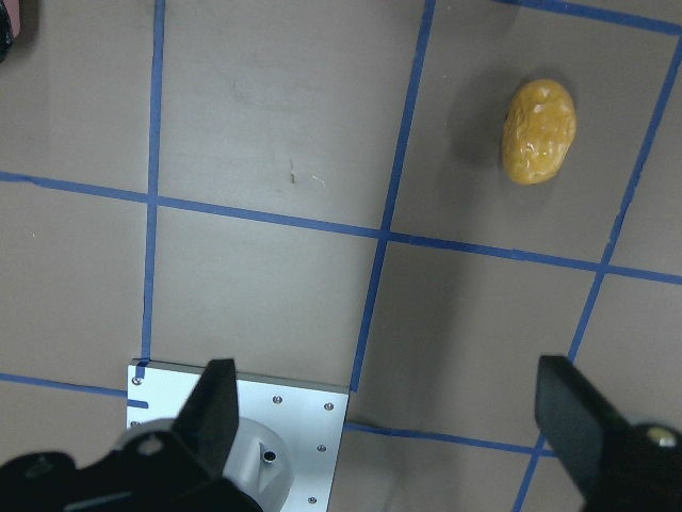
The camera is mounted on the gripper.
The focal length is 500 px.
What is the distance between the surface at (x=618, y=139) and the surface at (x=123, y=290), measured point to point (centimeters)? Tell me briefly.

About 52.8 centimeters, straight-line.

What is the distance between the surface at (x=295, y=22) and the surface at (x=207, y=270), measured point to point (centimeters)? Tell me briefly.

About 25.9 centimeters, straight-line.

What is the distance between the surface at (x=411, y=404) and the surface at (x=51, y=318), measured point to point (centimeters)? Tell me briefly.

About 41.2 centimeters, straight-line.

Can you tell how far the surface at (x=567, y=222) is from the camera (centimeters)? Tell me briefly.

About 51.2 centimeters from the camera.

Tell me how far into the scene the surface at (x=295, y=22) sits, measured from the camera. Use centimeters. Tell me briefly.

45.0 centimeters or so.

What distance is the surface at (x=123, y=290) from the camera at (centimeters)? Tell me briefly.

About 53.2 centimeters from the camera.

